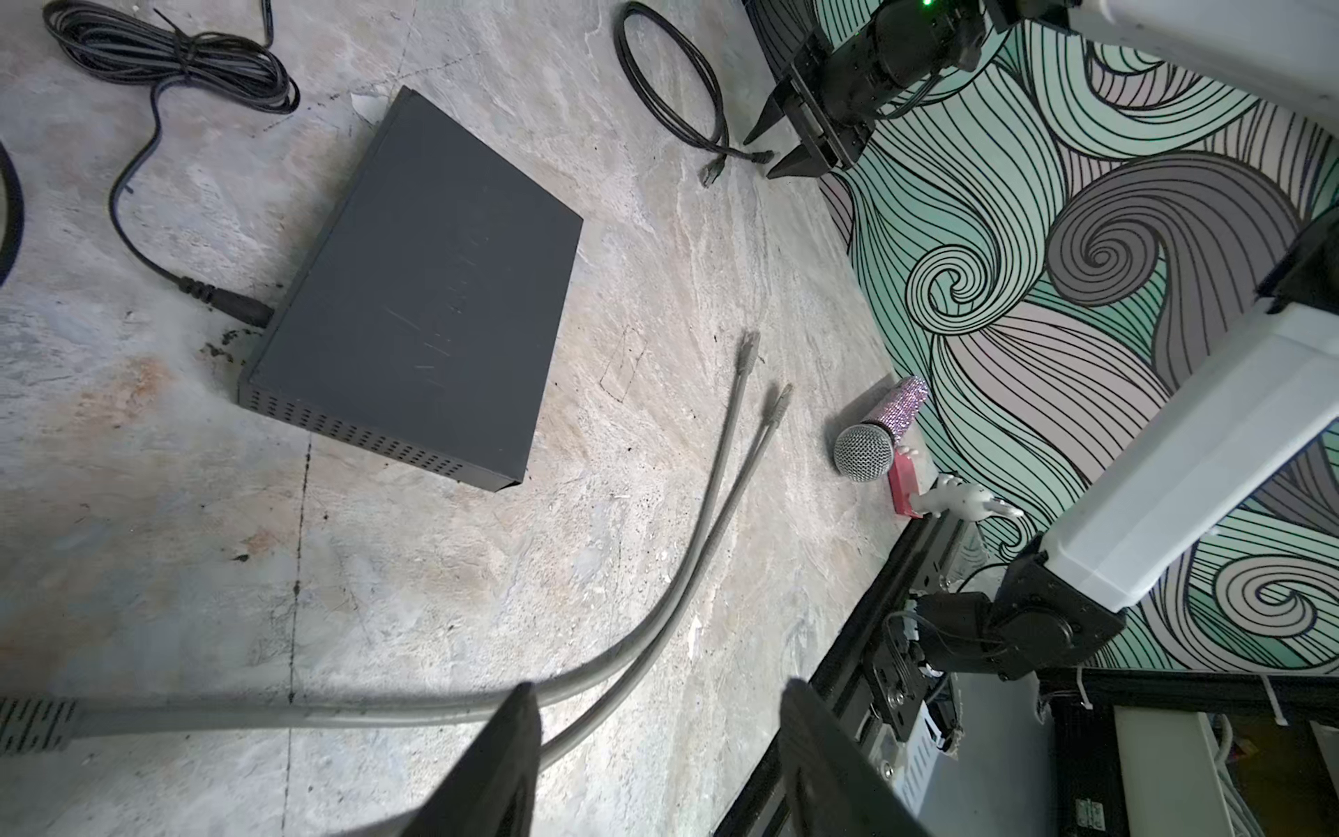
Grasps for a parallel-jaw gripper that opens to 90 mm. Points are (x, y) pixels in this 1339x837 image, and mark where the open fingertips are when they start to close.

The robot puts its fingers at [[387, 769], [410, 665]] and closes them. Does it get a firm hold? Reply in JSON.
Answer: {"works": true}

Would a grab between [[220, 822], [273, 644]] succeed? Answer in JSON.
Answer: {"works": false, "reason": "misses"}

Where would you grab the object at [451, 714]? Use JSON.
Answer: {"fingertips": [[395, 762], [414, 670]]}

